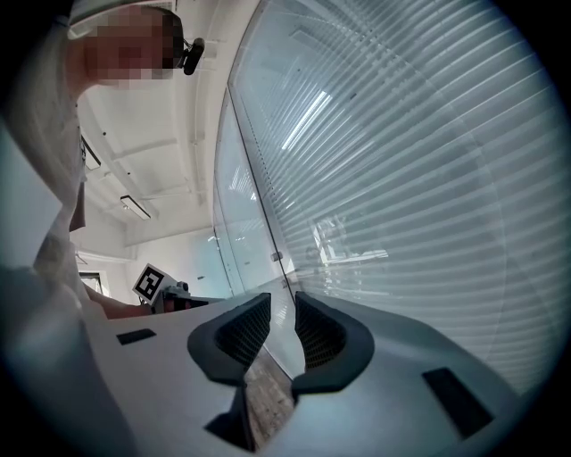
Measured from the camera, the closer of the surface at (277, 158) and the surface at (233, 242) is the surface at (277, 158).
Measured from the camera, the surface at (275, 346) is 99.5 centimetres away.
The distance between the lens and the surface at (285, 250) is 49.5 centimetres.
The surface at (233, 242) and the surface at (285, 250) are 97.5 centimetres apart.
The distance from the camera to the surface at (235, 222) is 105.6 centimetres.
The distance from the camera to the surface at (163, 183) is 262.6 centimetres.
